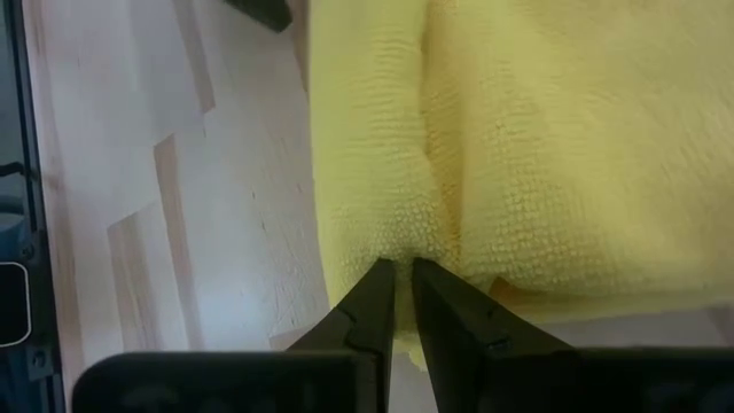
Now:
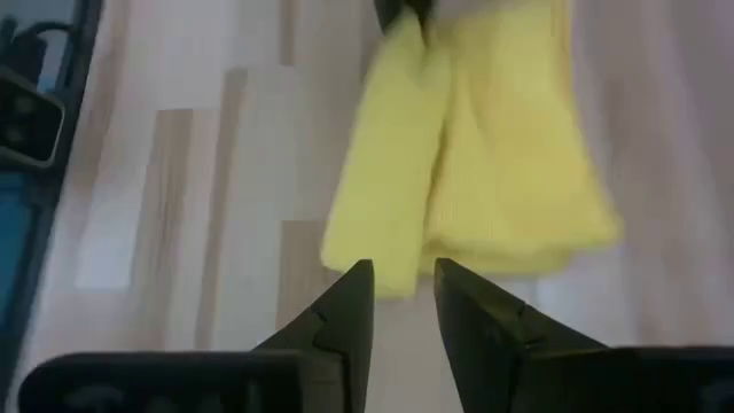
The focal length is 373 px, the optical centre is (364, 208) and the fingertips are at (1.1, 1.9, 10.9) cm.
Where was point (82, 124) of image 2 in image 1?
[55, 272]
